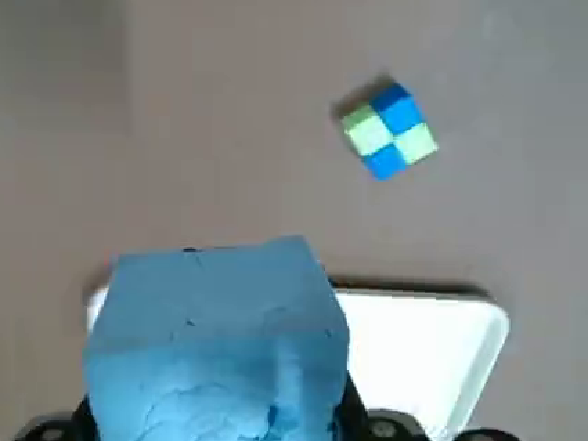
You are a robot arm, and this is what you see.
If you stretched a string from point <451, 205> straight to the blue foam block seen at <217, 376>, how long would it be in centimeters? 26.9cm
Tell me the distance between the camera and the blue foam block seen at <217, 376>. Report lengths in centimeters. 13.0cm
Give me the range from the camera to point <263, 393>. Report lengths in centimeters. 13.3cm
Which has the larger distance to the camera, point <338, 266> or point <188, 257>? Point <338, 266>
Find the real distance, not the image one, between point <188, 257> and point <263, 393>. Report lengths in centimeters. 5.2cm
